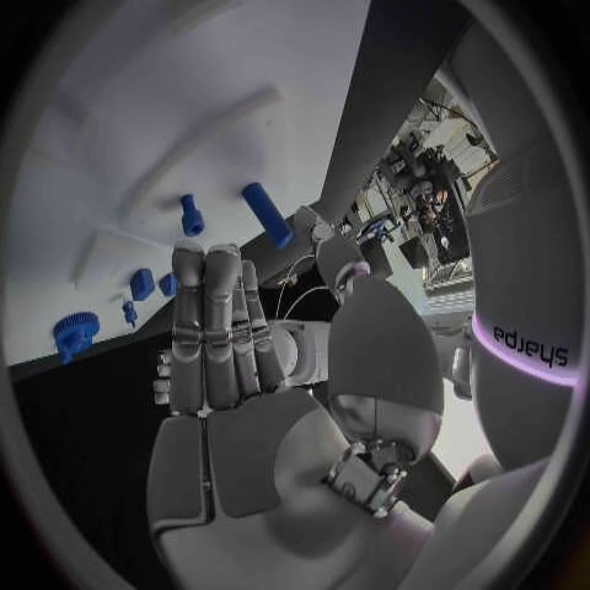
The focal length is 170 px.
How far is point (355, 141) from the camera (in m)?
0.138
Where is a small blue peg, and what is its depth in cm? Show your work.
Pixel: (191, 215)
Opposite edges: (189, 194), (195, 237)
Size in pixels = sqrt((195 - 189)^2 + (237 - 194)^2) = 43 px
True size ≈ 2.3 cm
Distance from the camera = focal length * true size / size in pixels = 170 * 2.3 / 43 = 9.1 cm
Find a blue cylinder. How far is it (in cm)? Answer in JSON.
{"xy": [266, 213], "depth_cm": 11.3}
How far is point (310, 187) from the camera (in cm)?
17.9
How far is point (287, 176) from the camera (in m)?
0.138
